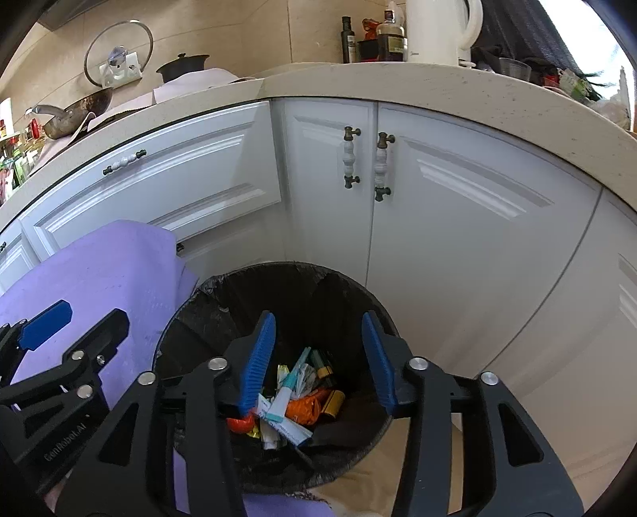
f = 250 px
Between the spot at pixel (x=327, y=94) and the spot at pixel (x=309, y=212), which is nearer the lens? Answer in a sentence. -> In the comparison between the spot at pixel (x=309, y=212) and the spot at pixel (x=327, y=94), the closer to the camera is the spot at pixel (x=327, y=94).
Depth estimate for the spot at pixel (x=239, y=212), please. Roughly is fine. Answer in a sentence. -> The camera's distance to the spot at pixel (x=239, y=212) comes out to 676 mm.
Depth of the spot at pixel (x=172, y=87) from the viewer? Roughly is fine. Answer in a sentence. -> Relative to the camera, the spot at pixel (x=172, y=87) sits at a depth of 482 mm.
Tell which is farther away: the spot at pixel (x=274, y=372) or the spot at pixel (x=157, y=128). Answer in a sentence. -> Looking at the spot at pixel (x=274, y=372) and the spot at pixel (x=157, y=128), the one further back is the spot at pixel (x=157, y=128).
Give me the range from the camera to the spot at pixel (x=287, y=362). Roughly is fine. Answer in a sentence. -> From the viewpoint of this photo, the spot at pixel (x=287, y=362) is 379 mm away.
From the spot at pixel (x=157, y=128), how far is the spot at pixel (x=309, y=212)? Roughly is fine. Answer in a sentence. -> distance from the spot at pixel (x=157, y=128) to the spot at pixel (x=309, y=212) is roughly 476 mm
